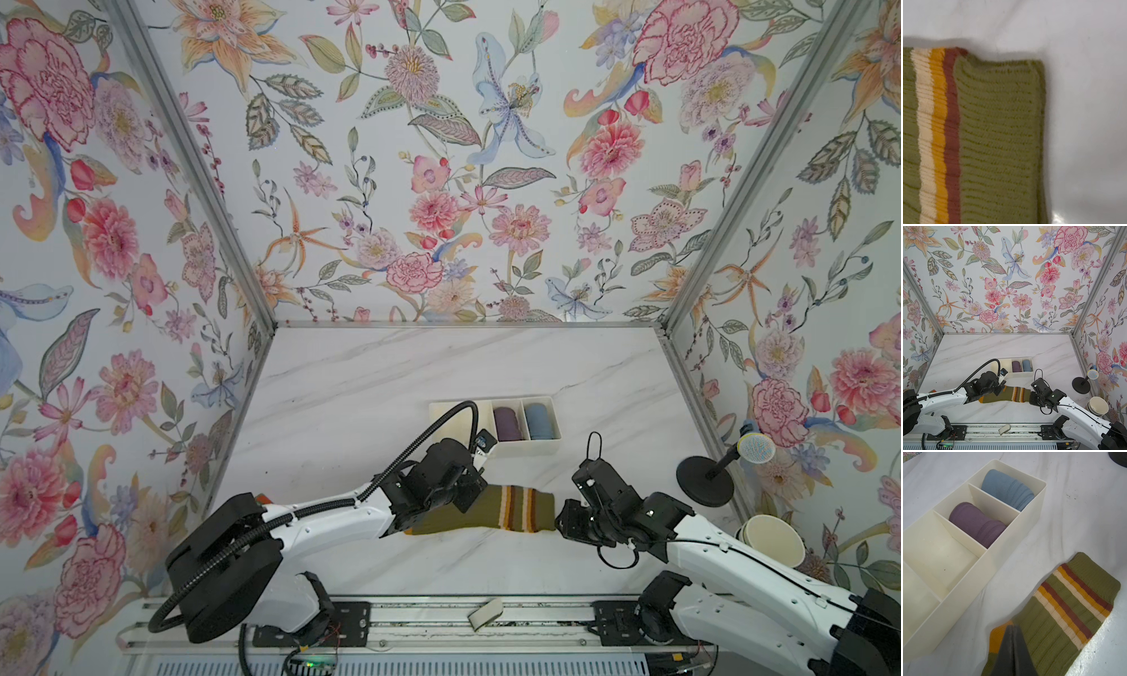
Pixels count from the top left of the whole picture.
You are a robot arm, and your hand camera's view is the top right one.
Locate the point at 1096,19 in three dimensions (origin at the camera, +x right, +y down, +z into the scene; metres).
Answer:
(0.033, -0.034, 0.109)

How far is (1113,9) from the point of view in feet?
0.35

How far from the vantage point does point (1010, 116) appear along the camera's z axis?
0.12 meters

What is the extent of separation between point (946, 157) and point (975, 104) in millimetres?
32

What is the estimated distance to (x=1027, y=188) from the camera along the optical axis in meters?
0.12

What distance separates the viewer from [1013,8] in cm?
12.3

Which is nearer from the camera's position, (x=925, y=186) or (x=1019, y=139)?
(x=1019, y=139)

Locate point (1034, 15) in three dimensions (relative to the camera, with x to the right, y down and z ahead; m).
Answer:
(0.009, -0.038, 0.119)

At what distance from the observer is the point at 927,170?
0.14 meters

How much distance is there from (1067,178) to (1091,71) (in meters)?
0.05

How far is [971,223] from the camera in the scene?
0.429 ft

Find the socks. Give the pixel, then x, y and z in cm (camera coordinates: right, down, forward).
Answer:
[905, 145], at (-5.8, 1.8, 14.7)

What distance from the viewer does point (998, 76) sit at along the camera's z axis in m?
0.12

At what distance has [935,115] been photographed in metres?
0.14

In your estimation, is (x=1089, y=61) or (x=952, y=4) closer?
(x=1089, y=61)

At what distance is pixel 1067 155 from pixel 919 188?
8.3 cm

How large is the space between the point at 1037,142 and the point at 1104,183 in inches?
1.33
